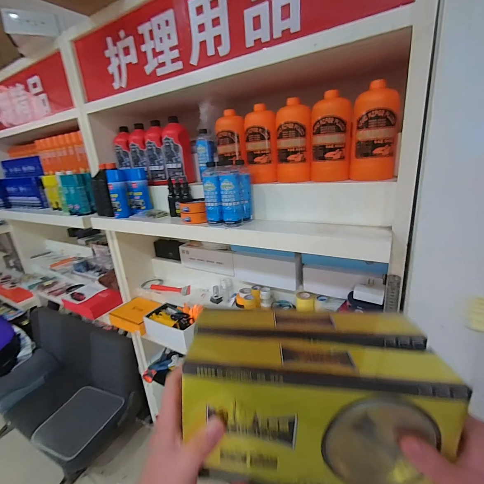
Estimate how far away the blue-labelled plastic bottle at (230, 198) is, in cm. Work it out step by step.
Endpoints: (227, 165), (233, 225)
Actual span ≈ 18.9 cm
Span in pixels = √((233 − 227)² + (225 − 165)²) = 60 px
Focal length ≈ 260 px
Depth = focal length × actual span ÷ span in pixels = 260 × 18.9 ÷ 60 = 81.9 cm
